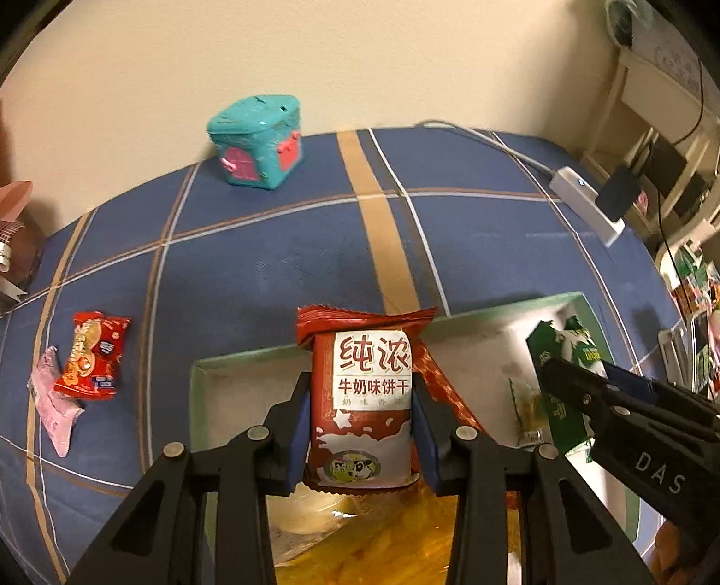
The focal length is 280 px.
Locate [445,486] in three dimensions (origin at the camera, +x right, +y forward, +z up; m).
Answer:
(0.024, 0.062, -0.052)

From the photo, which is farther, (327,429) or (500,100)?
(500,100)

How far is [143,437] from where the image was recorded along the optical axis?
144 mm

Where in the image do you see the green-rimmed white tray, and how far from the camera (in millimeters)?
[249, 360], 156 millimeters

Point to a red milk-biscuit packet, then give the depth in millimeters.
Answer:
(364, 397), 100 millimeters

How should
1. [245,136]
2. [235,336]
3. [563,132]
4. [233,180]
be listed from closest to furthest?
[235,336] → [245,136] → [233,180] → [563,132]

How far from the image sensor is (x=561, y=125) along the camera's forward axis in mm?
361

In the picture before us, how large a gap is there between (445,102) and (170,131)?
0.379 meters

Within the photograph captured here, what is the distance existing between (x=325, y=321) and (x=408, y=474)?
0.225ft

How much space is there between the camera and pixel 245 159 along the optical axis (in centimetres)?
24.0

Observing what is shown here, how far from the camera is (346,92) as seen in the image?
11.75 inches

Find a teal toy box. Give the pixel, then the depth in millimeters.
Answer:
(256,141), 217 millimeters

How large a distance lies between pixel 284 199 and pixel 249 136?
74mm

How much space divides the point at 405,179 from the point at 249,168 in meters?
0.159

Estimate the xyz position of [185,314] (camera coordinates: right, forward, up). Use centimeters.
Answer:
(-13.9, 19.5, -1.6)

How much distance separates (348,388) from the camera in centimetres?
10.1

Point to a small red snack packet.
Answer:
(95, 355)

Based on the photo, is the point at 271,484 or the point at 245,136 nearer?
the point at 271,484

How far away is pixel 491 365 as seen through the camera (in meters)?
0.179

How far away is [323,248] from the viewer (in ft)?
0.747

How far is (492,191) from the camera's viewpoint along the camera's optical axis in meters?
0.277
